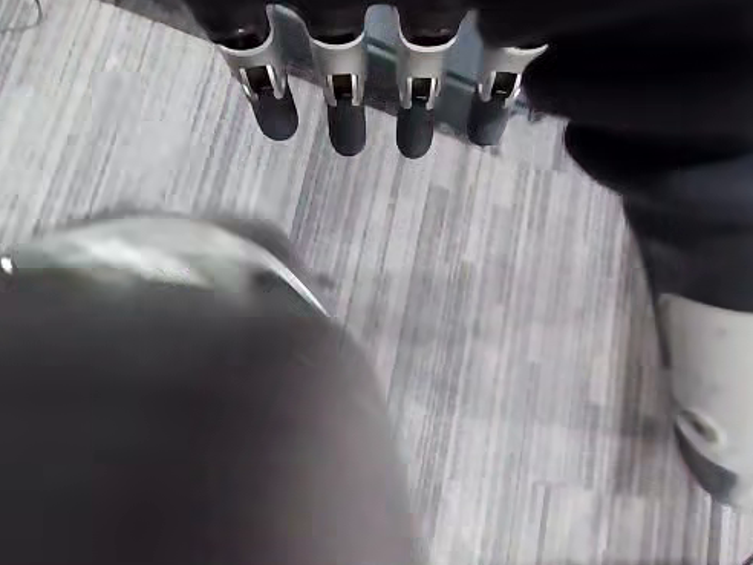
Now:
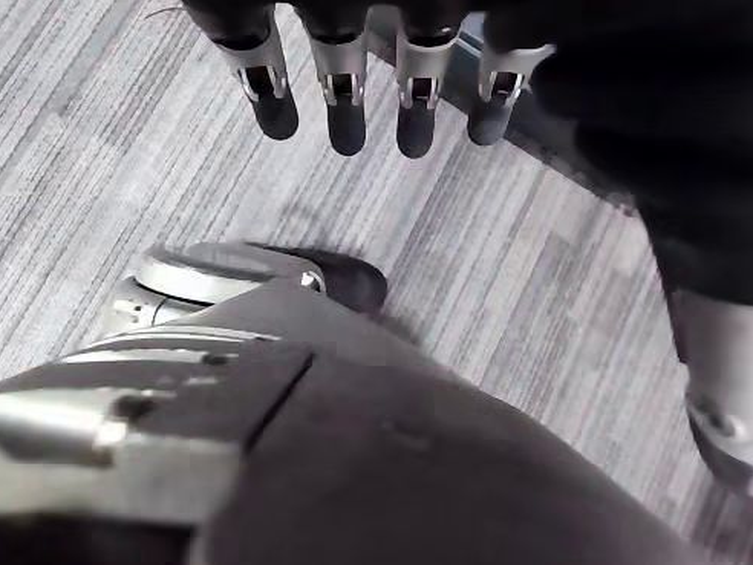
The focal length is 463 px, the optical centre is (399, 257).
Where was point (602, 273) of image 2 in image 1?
[484, 211]
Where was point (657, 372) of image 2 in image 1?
[554, 290]
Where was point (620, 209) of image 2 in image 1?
[486, 150]
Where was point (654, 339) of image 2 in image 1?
[544, 260]
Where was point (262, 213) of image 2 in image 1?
[130, 228]
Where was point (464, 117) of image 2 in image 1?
[320, 92]
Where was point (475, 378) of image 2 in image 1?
[392, 339]
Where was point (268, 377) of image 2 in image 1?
moved
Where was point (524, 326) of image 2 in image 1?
[426, 278]
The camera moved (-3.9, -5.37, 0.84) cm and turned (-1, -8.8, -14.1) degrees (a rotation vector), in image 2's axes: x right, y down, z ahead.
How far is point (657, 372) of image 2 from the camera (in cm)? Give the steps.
Same point in image 1: (554, 290)
Lens distortion: small
Without the rotation = (554, 290) rotated by (1, 8.8, 14.1) degrees = (624, 332)
Disparity in y = 332 - 372 = -40 px
Pixels from centre = 332 - 257 = 75 px
Depth = (focal length * move down - pixels from centre * move ahead) / disparity = (463 * (-5.37) - 75 * 0.84) / (-40) = (-2486.31 - 63) / (-40) = -2549.31 / (-40) = 63.7 cm
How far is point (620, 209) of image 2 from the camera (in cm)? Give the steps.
Same point in image 1: (486, 150)
Lens distortion: small
Without the rotation = (486, 150) rotated by (1, 8.8, 14.1) degrees = (588, 171)
Disparity in y = 171 - 209 = -38 px
Pixels from centre = 171 - 257 = -86 px
Depth = (focal length * move down - pixels from centre * move ahead) / disparity = (463 * (-5.37) - (-86) * 0.84) / (-38) = (-2486.31 - (-72.24)) / (-38) = -2414.07 / (-38) = 63.5 cm
